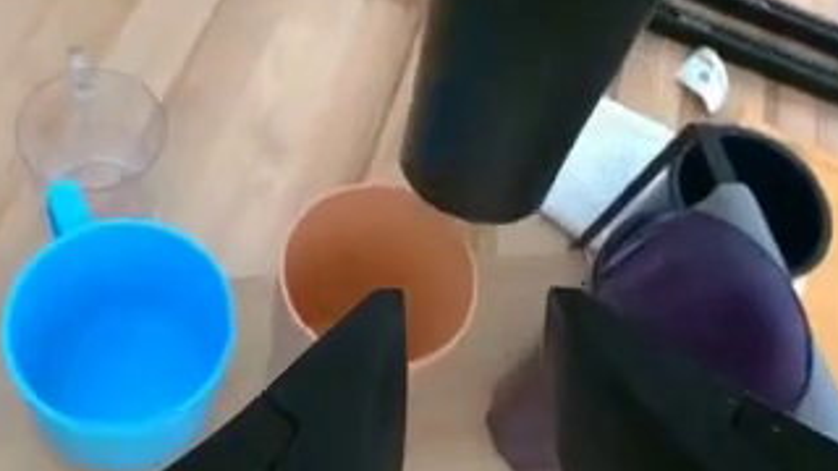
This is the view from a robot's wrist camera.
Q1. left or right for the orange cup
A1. left

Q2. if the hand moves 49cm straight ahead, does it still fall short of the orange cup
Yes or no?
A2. no

